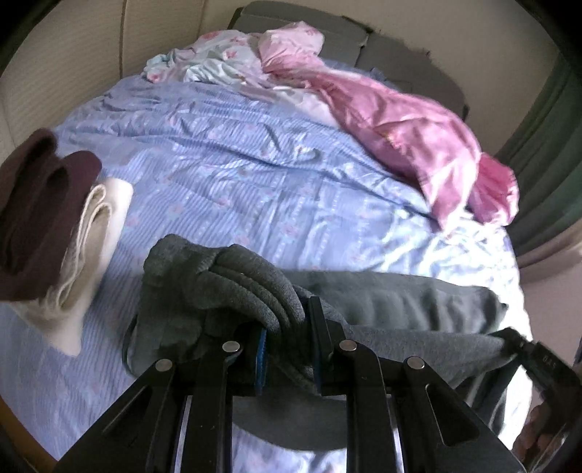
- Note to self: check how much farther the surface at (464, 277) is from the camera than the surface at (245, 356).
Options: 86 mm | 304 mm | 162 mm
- 304 mm
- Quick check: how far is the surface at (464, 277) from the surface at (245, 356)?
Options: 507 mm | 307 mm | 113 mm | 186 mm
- 507 mm
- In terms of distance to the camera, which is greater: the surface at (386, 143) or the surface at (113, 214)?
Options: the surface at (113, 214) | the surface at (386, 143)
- the surface at (386, 143)
